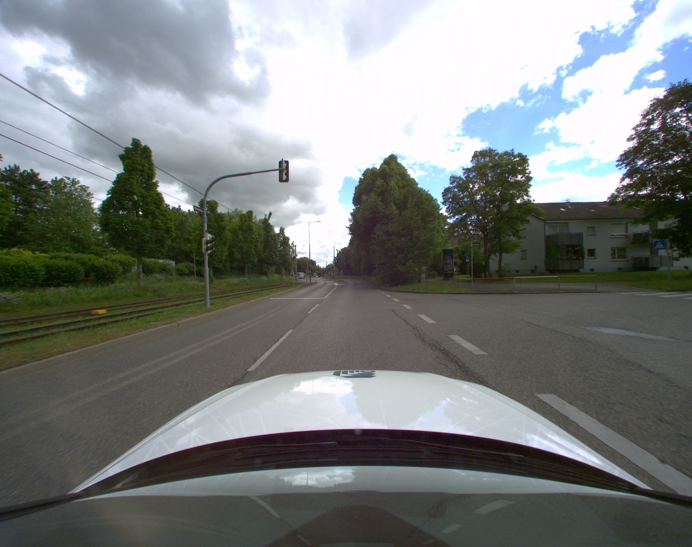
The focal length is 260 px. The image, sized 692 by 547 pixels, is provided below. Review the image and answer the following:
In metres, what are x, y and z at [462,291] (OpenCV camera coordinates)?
(7.97, 1.40, 18.45)

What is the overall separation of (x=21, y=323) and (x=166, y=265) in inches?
920

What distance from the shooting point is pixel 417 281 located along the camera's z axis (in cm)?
2714

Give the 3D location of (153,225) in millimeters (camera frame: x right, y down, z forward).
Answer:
(-14454, -3372, 18965)

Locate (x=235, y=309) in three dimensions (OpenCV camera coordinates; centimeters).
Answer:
(-516, 166, 1157)

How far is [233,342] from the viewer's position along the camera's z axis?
605 centimetres

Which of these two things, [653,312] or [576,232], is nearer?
[653,312]

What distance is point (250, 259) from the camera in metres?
38.4

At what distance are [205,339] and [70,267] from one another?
20062mm

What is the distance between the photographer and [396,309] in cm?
1071

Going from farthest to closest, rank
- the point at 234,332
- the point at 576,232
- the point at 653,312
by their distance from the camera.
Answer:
the point at 576,232, the point at 653,312, the point at 234,332

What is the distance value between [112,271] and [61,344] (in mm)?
20588

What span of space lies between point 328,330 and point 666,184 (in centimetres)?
3046

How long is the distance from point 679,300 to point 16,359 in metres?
20.9

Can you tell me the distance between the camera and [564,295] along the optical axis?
1453 centimetres

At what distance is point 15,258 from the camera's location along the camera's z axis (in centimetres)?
1623

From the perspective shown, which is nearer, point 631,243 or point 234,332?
point 234,332

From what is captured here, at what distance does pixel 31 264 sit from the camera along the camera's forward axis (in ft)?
53.0

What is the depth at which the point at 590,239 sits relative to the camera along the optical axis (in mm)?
29045

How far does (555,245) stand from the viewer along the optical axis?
27961mm

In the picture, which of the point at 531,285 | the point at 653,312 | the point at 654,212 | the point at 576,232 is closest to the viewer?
the point at 653,312

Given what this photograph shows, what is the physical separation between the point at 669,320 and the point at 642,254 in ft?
108

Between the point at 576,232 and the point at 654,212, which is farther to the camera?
the point at 576,232
